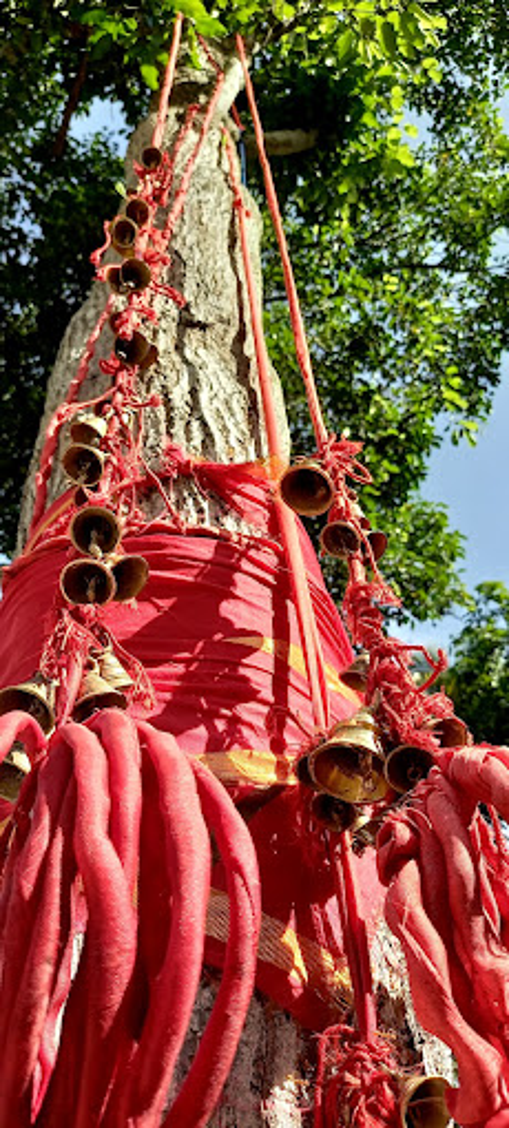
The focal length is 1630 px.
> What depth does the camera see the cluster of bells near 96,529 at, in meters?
2.176 m.
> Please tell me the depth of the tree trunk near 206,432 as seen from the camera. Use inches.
113.7 in.
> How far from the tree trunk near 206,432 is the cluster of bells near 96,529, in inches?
29.5 in.
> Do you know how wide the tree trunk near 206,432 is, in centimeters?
52.7 cm.
